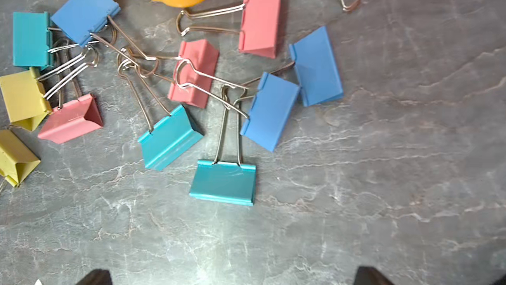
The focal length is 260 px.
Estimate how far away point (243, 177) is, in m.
0.218
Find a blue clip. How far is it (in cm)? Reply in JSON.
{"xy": [80, 18], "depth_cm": 24.6}
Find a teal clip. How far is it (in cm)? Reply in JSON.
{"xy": [222, 181], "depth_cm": 21.7}
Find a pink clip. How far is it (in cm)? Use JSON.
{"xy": [72, 121], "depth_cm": 24.0}
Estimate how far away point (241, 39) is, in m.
0.222
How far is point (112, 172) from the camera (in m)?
0.254
